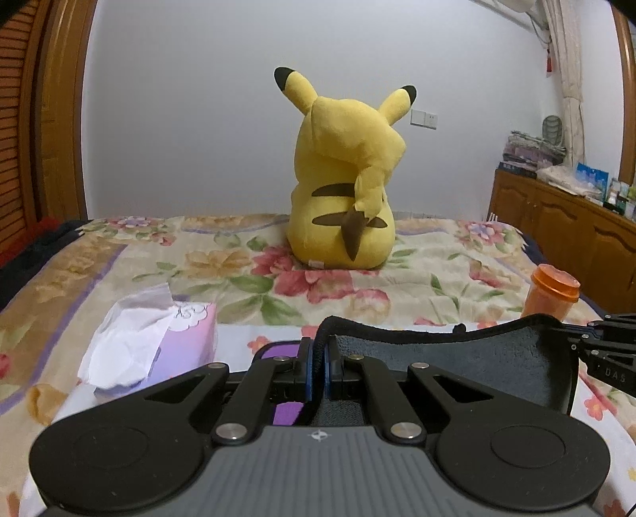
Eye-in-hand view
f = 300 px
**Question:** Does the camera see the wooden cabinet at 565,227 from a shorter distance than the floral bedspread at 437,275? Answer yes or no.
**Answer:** No.

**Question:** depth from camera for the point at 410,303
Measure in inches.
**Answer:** 20.7 in.

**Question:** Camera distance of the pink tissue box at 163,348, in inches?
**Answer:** 9.6 in.

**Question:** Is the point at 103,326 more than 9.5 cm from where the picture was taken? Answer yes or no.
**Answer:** Yes.

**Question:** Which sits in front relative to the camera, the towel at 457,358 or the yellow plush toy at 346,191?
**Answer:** The towel.

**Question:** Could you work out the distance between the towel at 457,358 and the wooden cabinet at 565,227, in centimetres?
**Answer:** 150.3 cm.

